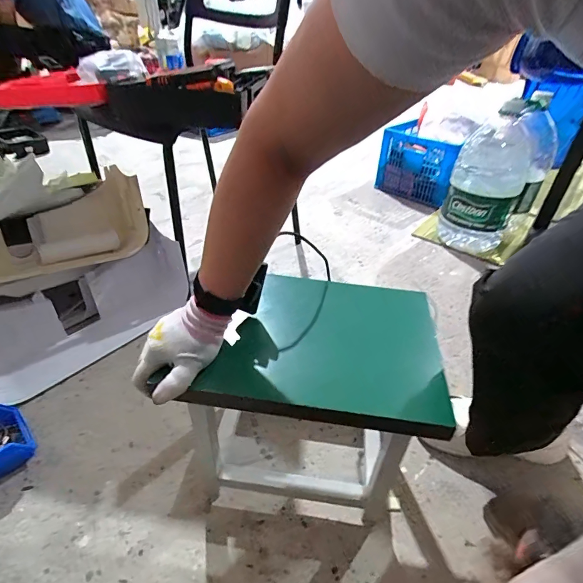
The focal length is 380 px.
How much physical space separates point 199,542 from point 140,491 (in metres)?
0.132

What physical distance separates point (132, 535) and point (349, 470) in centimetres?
36.0

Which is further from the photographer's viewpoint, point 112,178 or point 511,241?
point 511,241

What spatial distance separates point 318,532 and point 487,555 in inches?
18.13

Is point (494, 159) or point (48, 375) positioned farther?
point (494, 159)

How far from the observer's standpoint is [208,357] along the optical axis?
1.418ft

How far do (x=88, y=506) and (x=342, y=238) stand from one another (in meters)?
1.028

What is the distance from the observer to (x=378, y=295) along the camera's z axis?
579 millimetres

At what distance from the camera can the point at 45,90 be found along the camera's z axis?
0.697 m

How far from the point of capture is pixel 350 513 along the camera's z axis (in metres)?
0.606

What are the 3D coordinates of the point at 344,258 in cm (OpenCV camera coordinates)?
(17.3, -10.9, 123.8)

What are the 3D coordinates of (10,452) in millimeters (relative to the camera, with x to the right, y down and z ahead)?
(-455, 261, 612)

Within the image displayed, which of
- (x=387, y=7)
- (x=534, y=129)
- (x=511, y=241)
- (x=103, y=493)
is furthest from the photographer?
(x=511, y=241)

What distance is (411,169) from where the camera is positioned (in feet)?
5.242

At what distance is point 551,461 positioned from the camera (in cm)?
69.3

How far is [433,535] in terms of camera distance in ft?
1.949

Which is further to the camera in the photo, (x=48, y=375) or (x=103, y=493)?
(x=48, y=375)

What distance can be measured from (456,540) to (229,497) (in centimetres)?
36.3

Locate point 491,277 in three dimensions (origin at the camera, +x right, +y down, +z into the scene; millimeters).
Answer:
(222, -16, 419)

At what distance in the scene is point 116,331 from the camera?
0.903m

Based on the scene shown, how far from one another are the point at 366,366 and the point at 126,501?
445 mm

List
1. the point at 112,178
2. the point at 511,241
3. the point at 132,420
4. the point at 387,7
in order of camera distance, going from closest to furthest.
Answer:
the point at 387,7
the point at 132,420
the point at 112,178
the point at 511,241

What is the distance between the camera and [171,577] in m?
0.528
